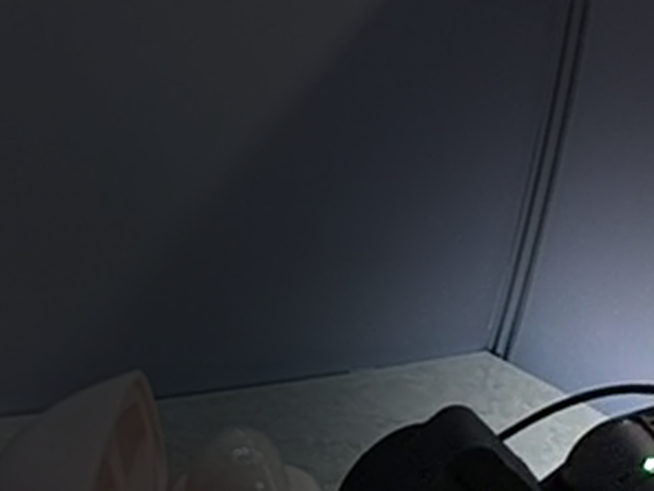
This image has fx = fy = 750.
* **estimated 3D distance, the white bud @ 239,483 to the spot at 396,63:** 0.804 metres.
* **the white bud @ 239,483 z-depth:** 0.084 metres.
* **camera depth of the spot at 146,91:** 0.663 metres.
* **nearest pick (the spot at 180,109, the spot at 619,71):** The spot at 180,109.
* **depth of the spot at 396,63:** 0.847 metres.
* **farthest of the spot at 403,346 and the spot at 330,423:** The spot at 403,346.
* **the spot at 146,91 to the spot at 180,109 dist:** 0.039 metres.
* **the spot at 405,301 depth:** 0.975 metres.
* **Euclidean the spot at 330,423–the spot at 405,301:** 0.253 metres.
